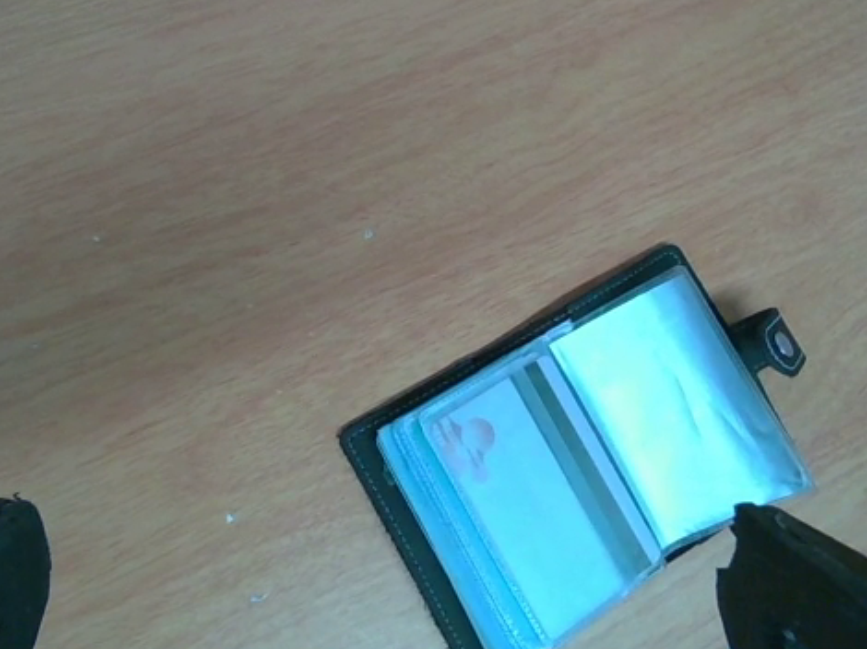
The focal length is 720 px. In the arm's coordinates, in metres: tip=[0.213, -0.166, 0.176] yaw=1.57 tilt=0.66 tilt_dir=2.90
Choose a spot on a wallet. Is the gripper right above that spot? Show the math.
Wallet: at (541, 476)
Where the gripper would land: (298, 464)
Offset right in the image ≈ 0.085 m
Offset up in the image ≈ -0.003 m
Image right, in the arm's axes = (cos(yaw), sin(yaw)) = (cos(1.57), sin(1.57)) = (0.001, 1.000)
Image up, in the arm's axes = (-sin(yaw), cos(yaw)) = (-1.000, 0.001)
Move = offset right · image right + offset up · image up = 0.085 · (0.001, 1.000) + (-0.003) · (-1.000, 0.001) = (0.003, 0.085) m
Target = tip + move = (0.213, -0.166) + (0.003, 0.085) = (0.216, -0.081) m
Distance to move = √(0.003² + 0.085²) = 0.085 m
Lined up (within 0.02 m)? 0.085 ≥ 0.02, so no
